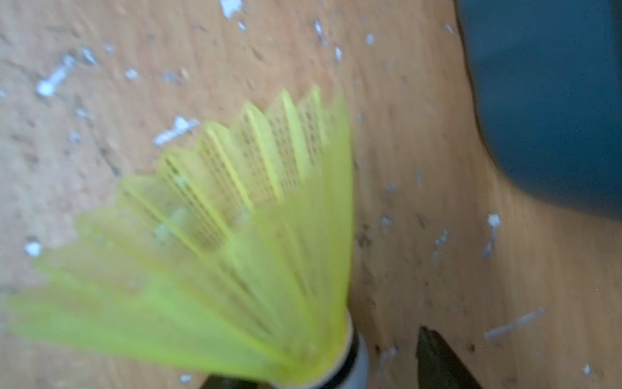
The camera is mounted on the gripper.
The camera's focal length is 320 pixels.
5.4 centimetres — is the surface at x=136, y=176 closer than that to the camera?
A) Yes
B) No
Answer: B
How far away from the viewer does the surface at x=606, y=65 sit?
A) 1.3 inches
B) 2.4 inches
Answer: B
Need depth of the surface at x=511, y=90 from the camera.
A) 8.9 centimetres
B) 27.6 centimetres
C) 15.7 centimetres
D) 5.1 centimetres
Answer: A
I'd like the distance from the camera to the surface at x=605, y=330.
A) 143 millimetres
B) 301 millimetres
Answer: A
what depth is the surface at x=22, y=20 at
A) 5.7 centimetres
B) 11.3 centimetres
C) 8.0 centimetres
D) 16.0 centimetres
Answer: C
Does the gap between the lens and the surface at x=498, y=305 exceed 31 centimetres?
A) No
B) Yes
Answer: A
